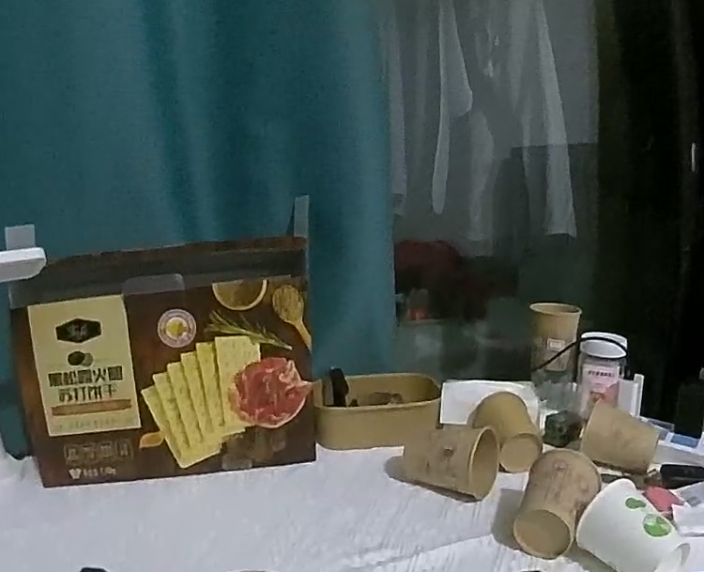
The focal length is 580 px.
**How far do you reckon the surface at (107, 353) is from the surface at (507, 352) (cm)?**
The distance is about 105.8 centimeters.

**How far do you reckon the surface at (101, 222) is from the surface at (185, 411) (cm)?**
The distance is about 26.5 centimeters.

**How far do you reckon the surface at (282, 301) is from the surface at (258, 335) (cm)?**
The distance is about 4.6 centimeters.

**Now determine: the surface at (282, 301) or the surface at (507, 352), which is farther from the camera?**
The surface at (507, 352), it's more distant.

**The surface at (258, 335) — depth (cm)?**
Approximately 61.9 centimeters.

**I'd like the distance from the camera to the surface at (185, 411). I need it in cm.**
60.7 centimeters or so.

